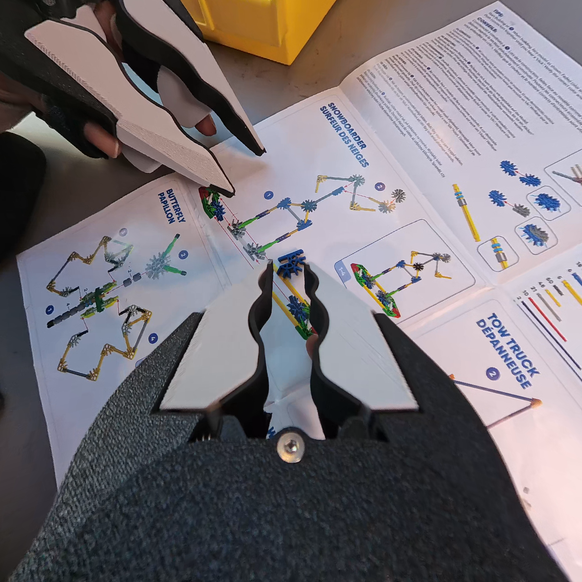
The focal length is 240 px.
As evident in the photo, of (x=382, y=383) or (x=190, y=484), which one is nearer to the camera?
(x=190, y=484)

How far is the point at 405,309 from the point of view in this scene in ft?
0.484

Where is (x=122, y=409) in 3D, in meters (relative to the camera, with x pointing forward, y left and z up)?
(0.063, 0.043, -0.030)

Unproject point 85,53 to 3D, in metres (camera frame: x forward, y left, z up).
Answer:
(0.112, 0.094, 0.109)

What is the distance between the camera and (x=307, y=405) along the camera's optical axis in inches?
5.60

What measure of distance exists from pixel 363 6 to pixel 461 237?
222 mm

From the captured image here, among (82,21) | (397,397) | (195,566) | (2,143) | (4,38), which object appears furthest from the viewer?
(2,143)

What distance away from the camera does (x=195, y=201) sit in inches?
7.30

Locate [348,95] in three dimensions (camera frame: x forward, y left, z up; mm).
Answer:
(190, -45, 151)

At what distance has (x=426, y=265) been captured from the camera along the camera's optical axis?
0.152 meters

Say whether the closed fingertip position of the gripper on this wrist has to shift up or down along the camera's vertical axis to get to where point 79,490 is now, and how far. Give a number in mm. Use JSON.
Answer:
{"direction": "down", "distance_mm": 54}

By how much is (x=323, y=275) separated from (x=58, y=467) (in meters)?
0.202

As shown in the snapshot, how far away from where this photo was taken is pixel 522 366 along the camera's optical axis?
0.435 feet

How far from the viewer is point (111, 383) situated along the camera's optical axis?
16.1 cm

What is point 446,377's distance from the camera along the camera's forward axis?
0.238 ft

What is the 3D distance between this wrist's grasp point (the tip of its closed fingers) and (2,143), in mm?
264

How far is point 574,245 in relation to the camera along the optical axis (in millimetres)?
143

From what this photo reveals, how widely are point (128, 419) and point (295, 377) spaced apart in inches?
3.87

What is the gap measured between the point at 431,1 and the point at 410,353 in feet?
0.971

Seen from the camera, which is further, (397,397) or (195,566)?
(397,397)

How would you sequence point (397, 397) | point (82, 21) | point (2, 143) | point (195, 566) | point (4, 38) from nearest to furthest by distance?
point (195, 566) < point (397, 397) < point (4, 38) < point (82, 21) < point (2, 143)

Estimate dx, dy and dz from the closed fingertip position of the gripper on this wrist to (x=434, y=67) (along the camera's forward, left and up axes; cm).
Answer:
(3.2, -10.8, 15.5)

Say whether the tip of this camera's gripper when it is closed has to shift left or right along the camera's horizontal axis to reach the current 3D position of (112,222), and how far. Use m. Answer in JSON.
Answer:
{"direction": "left", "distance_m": 0.139}

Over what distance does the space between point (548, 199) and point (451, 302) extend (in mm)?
90

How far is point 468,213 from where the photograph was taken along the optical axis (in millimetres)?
156

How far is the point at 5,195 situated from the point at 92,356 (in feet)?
0.496

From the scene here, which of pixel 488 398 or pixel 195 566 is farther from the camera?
pixel 488 398
